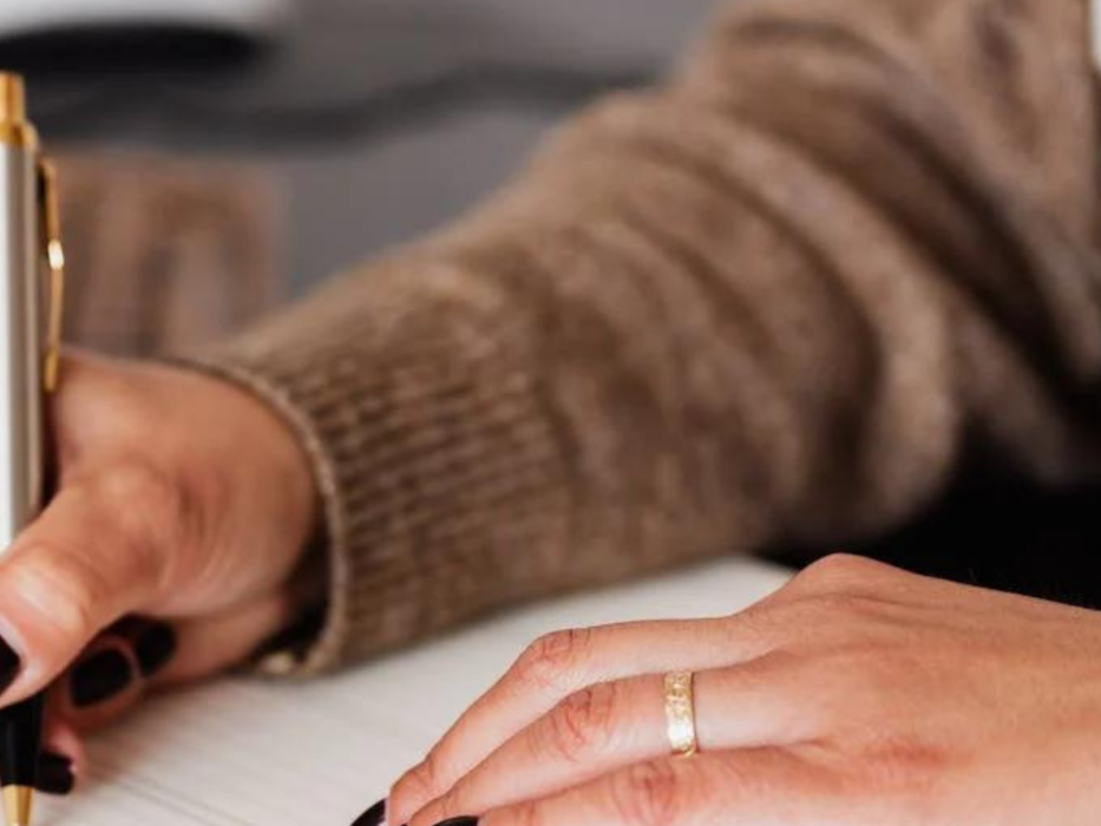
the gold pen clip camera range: 56.1 centimetres.
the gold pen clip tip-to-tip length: 3.8 centimetres.
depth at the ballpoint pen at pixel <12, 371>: 55.1 centimetres.
